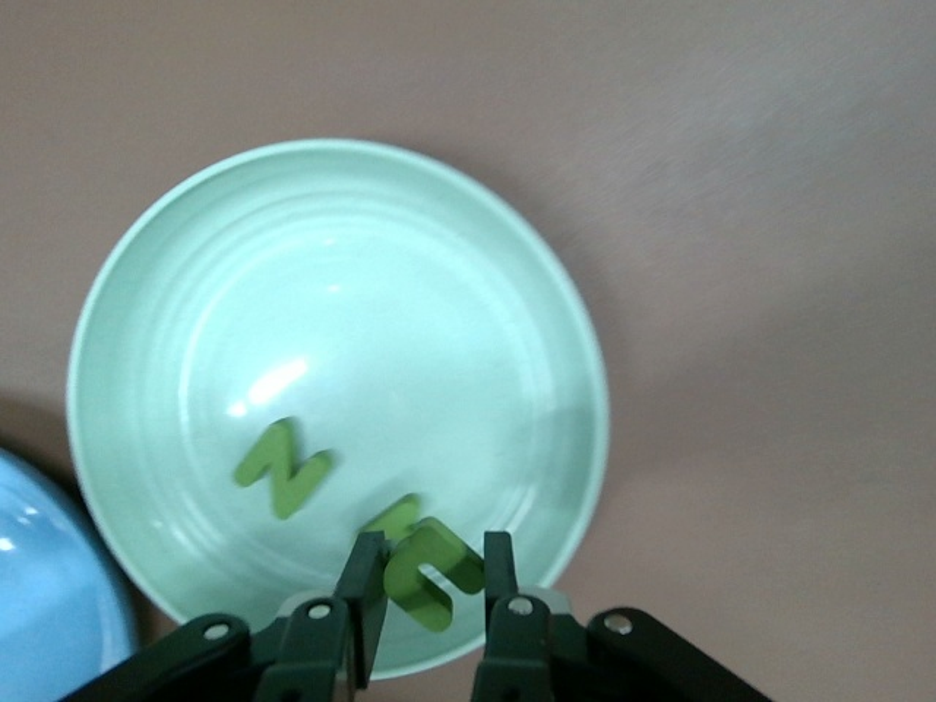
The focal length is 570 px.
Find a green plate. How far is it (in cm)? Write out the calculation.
Pixel: (351, 321)
Edge pixels: (68, 415), (596, 338)
Size in pixels = sqrt((596 - 68)^2 + (415 - 338)^2) = 534 px
True size ≈ 19.6 cm
Depth = focal length * true size / size in pixels = 570 * 19.6 / 534 = 20.9 cm
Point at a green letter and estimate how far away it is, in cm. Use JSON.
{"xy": [430, 560], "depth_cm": 14.8}
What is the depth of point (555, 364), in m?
0.21
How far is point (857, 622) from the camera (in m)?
0.22
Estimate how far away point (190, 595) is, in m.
0.22
